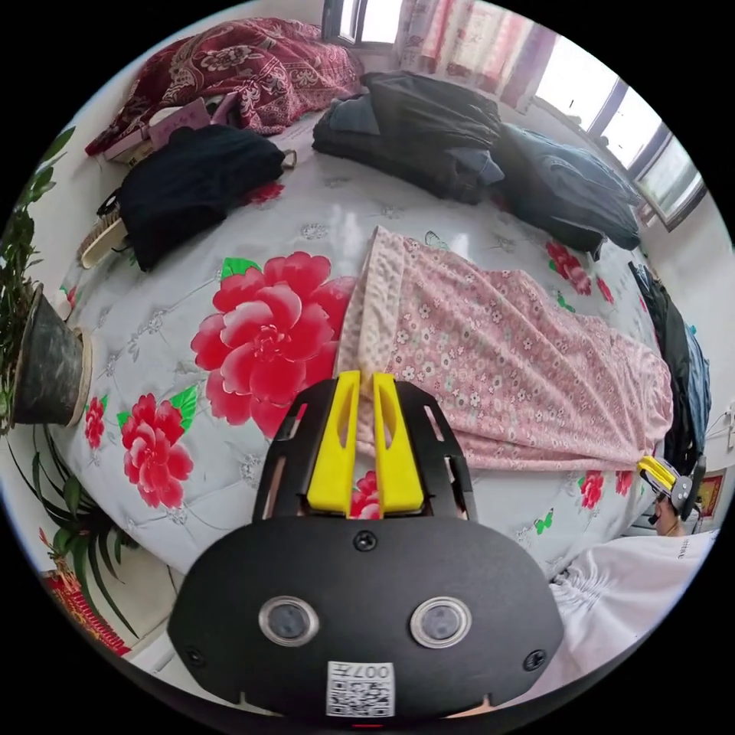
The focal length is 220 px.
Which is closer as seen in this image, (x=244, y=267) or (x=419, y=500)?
(x=419, y=500)

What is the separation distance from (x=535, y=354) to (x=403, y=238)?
0.201 metres

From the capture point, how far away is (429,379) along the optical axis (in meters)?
0.187

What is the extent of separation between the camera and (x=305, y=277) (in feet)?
0.657

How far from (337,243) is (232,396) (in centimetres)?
19.2

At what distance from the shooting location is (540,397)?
19.7cm

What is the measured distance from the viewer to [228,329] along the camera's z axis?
0.182m

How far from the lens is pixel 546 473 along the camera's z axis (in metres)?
0.179

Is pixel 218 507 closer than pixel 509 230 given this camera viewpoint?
Yes

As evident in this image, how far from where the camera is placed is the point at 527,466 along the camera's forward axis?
0.171 metres

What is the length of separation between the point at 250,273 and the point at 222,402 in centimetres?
13.6

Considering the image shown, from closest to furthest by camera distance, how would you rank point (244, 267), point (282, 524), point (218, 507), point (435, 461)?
1. point (282, 524)
2. point (435, 461)
3. point (218, 507)
4. point (244, 267)

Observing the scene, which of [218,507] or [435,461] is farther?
[218,507]

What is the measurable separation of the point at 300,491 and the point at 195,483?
0.175 m

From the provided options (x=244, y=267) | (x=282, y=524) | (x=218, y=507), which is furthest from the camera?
(x=244, y=267)

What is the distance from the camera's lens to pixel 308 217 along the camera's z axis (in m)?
0.222

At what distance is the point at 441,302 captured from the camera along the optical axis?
7.79 inches

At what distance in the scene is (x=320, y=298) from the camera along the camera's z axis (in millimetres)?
196

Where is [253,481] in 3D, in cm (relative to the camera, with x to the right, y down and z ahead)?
(-10.0, 9.1, 15.5)

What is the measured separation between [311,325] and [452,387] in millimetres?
140

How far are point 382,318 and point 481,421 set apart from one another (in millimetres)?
130

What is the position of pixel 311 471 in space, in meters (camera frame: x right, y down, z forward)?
(-0.020, 0.034, 0.069)

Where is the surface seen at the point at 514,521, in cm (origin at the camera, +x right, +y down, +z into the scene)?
(14.8, 15.2, 16.2)
